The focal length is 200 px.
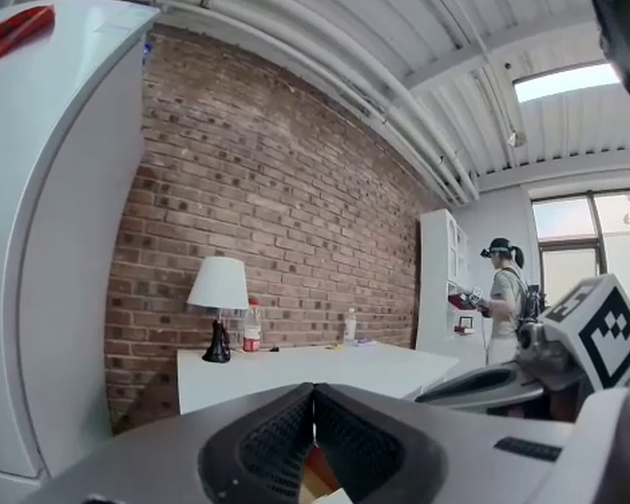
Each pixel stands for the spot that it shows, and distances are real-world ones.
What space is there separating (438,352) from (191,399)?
1.738 m

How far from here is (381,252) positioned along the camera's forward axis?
1.481 m

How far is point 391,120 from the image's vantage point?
160.9 centimetres

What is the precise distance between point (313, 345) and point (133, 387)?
2.811 feet

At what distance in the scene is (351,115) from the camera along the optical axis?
5.104 feet

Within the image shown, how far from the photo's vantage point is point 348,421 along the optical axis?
0.064m

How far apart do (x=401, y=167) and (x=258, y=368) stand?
2095 mm

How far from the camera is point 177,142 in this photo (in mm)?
746

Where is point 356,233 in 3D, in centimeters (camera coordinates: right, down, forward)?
(27.1, -12.6, 133.1)

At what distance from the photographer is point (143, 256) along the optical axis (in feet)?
2.019

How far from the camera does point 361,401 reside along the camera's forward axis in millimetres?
72

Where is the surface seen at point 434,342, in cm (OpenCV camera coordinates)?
(99.9, 72.0, 143.5)

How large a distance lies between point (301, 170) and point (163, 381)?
1.212 metres

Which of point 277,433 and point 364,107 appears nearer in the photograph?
point 277,433

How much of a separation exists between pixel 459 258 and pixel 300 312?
1826 millimetres

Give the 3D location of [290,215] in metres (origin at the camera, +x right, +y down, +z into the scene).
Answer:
(-0.121, -0.186, 1.039)

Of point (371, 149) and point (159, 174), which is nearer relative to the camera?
point (159, 174)

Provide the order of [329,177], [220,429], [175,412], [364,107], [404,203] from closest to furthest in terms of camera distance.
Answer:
[220,429], [175,412], [329,177], [364,107], [404,203]

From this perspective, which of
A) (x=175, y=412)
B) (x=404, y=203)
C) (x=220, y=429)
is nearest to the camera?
(x=220, y=429)

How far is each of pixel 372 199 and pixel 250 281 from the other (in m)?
1.088

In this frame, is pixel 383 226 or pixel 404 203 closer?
pixel 383 226

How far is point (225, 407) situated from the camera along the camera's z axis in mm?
65

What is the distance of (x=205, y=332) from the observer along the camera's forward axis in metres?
0.702
